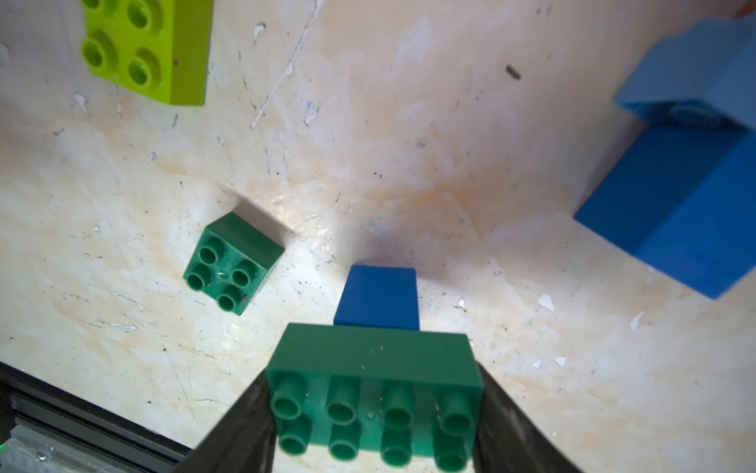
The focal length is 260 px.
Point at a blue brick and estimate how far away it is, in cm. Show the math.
Location: (379, 296)
Edges: (341, 294), (417, 299)
Size in pixels = √((417 - 341)² + (299 - 294)²) = 76 px
Real size ≈ 3.1 cm
Depth = focal length × real size / size in pixels = 260 × 3.1 / 76 = 10.6 cm
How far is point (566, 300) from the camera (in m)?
0.12
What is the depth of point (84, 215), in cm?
14.2
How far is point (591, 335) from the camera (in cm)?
12.9
